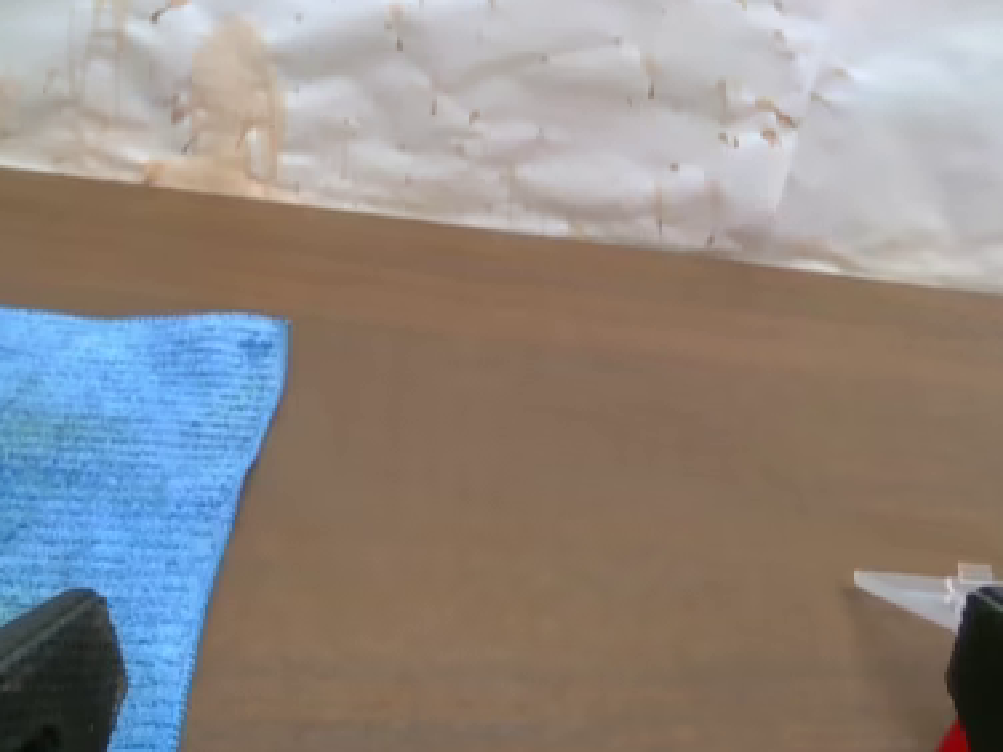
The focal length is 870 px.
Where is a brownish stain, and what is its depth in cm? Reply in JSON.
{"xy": [201, 84], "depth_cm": 57.0}
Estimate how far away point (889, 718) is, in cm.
30.6
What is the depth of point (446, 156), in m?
0.606
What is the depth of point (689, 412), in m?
0.459
